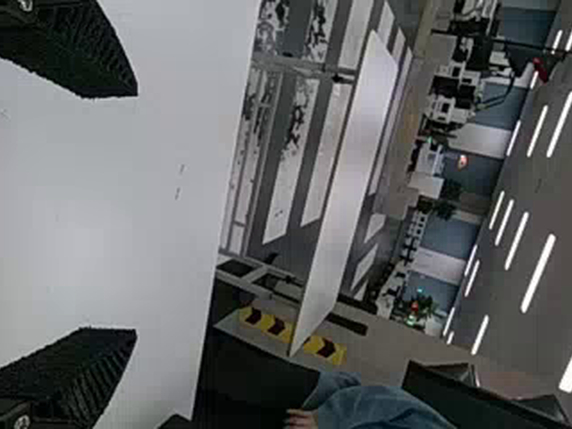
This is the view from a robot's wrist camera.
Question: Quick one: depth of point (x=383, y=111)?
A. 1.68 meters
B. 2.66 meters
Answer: A

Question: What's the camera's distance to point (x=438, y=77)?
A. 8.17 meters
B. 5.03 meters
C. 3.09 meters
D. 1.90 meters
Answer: A

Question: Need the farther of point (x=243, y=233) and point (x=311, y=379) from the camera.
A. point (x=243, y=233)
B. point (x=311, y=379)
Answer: A

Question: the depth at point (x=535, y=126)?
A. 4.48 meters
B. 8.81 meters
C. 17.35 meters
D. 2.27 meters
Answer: B

